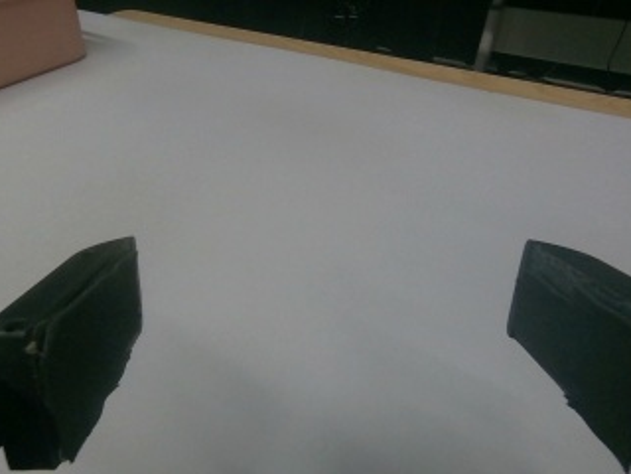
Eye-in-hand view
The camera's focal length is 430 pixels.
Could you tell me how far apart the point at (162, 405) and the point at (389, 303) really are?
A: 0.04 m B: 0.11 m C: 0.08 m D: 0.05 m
B

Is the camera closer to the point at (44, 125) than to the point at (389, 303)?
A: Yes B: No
B

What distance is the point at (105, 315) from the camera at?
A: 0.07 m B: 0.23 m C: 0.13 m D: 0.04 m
A

